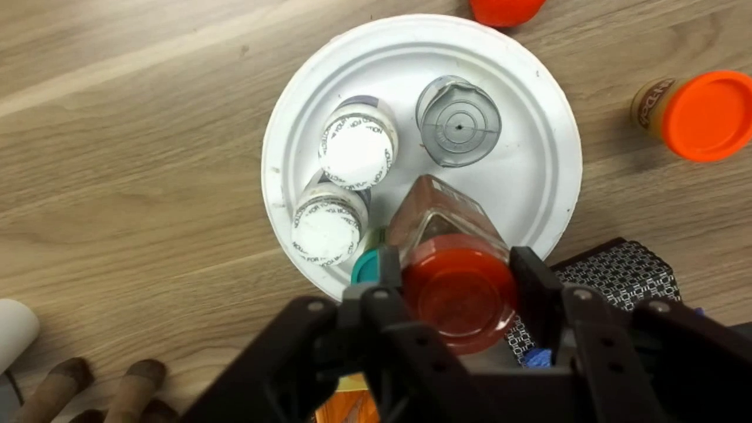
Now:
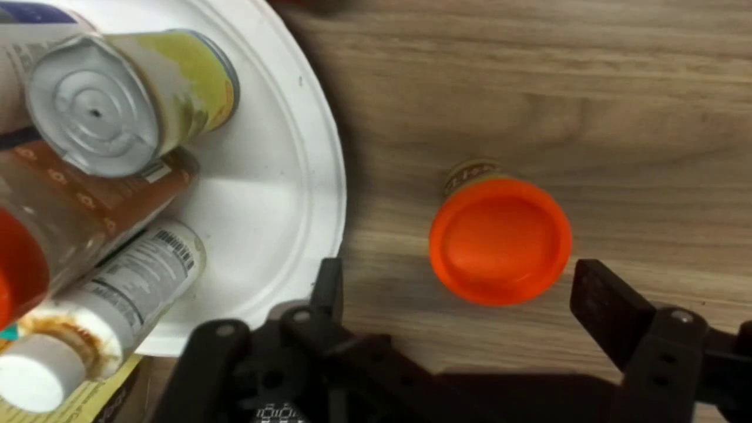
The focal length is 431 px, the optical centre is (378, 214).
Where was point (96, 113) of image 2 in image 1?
[459, 127]
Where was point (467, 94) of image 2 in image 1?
[631, 42]
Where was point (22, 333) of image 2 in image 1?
hidden
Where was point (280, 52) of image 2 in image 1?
[521, 61]
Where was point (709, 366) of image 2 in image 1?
on the gripper
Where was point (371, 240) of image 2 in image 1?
[589, 170]
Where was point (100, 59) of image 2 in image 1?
[459, 94]
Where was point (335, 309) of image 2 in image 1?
on the gripper
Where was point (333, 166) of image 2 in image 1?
[567, 120]
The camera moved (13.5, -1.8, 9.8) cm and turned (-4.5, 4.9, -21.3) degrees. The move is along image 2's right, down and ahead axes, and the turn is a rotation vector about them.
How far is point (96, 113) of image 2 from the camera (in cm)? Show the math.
Same point in image 1: (459, 127)
Lens distortion: small
Without the rotation = (459, 127) rotated by (4.5, -4.9, 21.3) degrees = (455, 122)
Shift in x = 455 − 96 = 359 px
Pixels from centre = 455 − 378 = 77 px
Depth = (focal length × move right − pixels from centre × move ahead) ÷ shift = (431 × 13.5 − 77 × 9.8) ÷ 359 = (5818.5 − 754.6) ÷ 359 = 5063.9 ÷ 359 = 14.1 cm
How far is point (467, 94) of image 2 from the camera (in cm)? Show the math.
Same point in image 1: (631, 42)
Lens distortion: small
Without the rotation = (631, 42) rotated by (4.5, -4.9, 21.3) degrees = (639, 108)
Shift in x = 639 − 467 = 172 px
Pixels from centre = 639 − 378 = 261 px
Depth = (focal length × move right − pixels from centre × move ahead) ÷ shift = (431 × 13.5 − 261 × 9.8) ÷ 172 = (5818.5 − 2557.8) ÷ 172 = 3260.7 ÷ 172 = 19.0 cm
